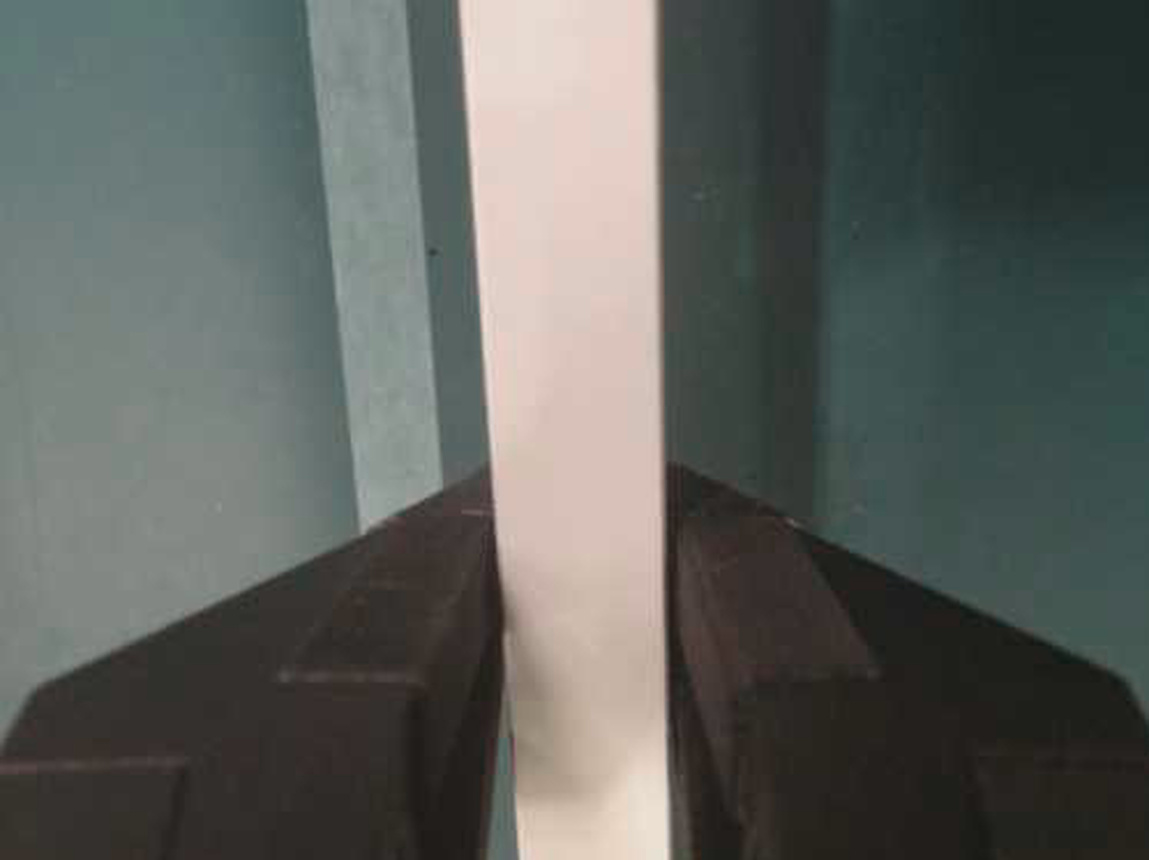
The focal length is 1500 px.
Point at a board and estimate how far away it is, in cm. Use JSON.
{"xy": [559, 199], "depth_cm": 11.8}
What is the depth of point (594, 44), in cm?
11.4
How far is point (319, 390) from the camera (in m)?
0.203
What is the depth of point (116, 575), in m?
0.215
